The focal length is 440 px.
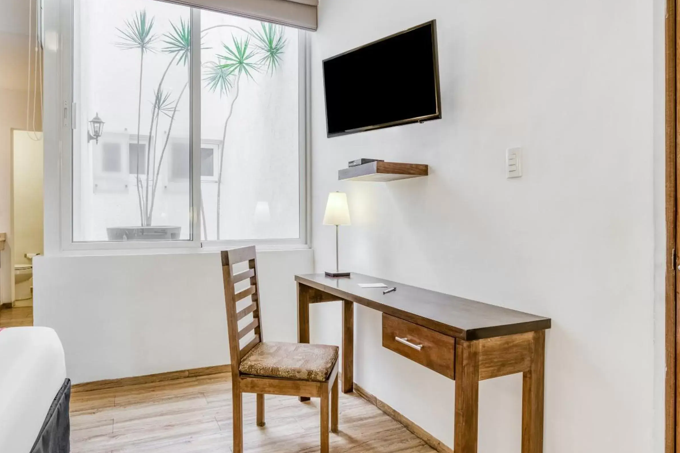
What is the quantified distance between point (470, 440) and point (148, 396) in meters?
2.00

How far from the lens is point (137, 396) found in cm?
259

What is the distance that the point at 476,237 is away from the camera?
6.10 feet

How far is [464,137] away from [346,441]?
1.53 m

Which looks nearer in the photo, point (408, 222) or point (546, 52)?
point (546, 52)

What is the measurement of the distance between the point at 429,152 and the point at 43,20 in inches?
96.9

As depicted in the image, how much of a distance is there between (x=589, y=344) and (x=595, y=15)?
1033mm

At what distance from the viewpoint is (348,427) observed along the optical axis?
2300 mm

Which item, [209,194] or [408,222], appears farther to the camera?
[209,194]

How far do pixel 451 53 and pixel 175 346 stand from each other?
242 cm

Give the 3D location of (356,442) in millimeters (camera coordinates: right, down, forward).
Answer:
(76, 1039, 2149)

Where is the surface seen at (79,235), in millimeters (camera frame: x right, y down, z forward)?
(-1648, 57, 2705)

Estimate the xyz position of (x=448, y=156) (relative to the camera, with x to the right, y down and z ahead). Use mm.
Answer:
(486, -315, 1999)

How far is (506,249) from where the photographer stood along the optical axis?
1.73 meters

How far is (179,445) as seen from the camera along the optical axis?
2070 mm

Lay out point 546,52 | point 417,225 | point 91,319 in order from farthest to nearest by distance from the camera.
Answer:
point 91,319
point 417,225
point 546,52

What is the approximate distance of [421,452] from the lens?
6.83ft

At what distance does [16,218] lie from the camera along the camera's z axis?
548 centimetres

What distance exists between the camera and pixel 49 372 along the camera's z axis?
1486 millimetres

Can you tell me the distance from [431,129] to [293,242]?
5.22ft

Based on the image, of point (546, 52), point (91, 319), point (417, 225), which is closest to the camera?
point (546, 52)

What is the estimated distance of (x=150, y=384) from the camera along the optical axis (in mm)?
2784

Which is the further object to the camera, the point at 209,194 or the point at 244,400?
the point at 209,194
